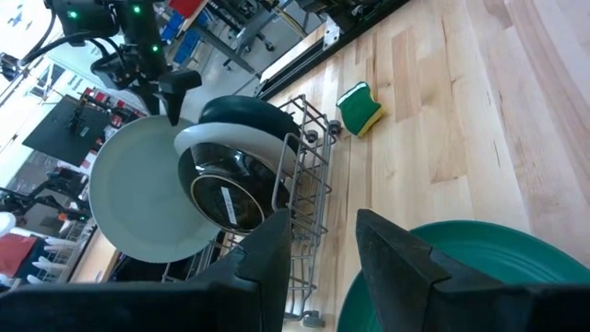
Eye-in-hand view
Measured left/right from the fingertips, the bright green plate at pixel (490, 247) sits 176 mm to the right.
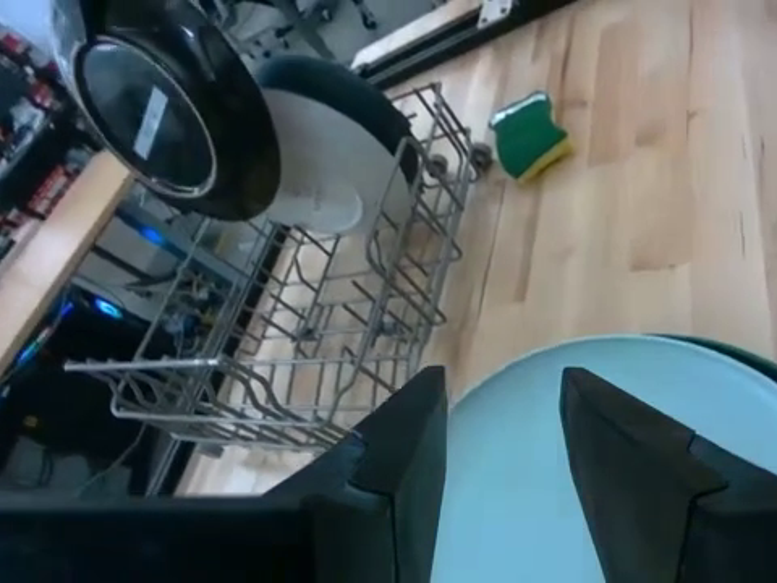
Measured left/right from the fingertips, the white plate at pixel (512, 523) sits 22 mm to the right.
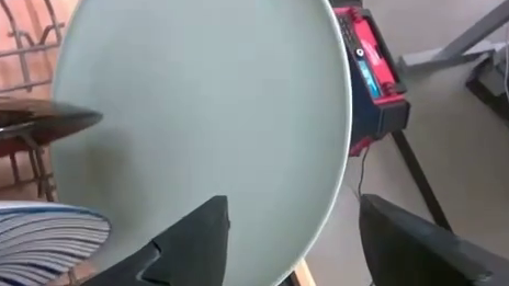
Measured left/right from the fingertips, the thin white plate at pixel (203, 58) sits 54 mm to the left.
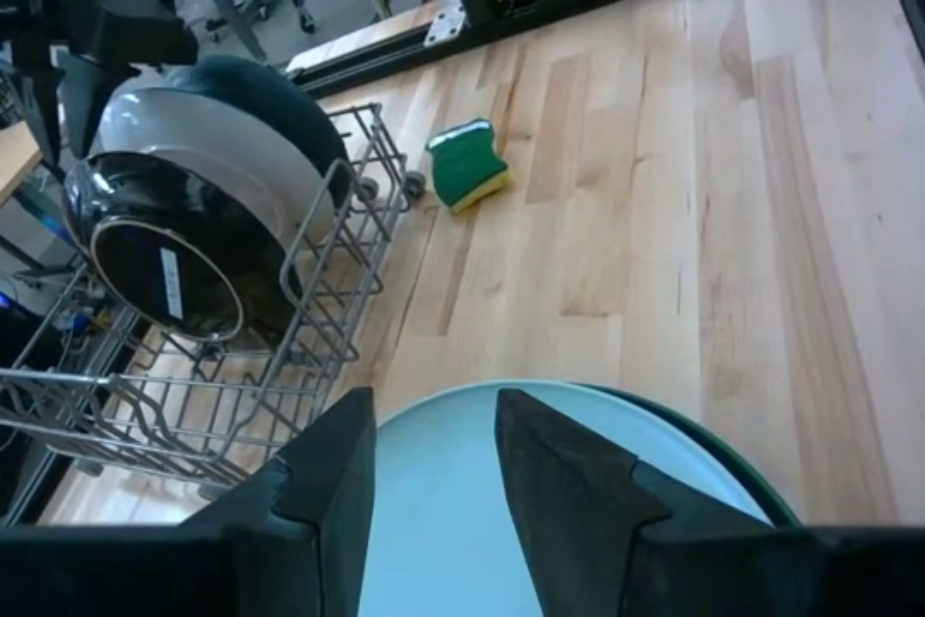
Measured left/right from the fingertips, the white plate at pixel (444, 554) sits 22 mm to the right.
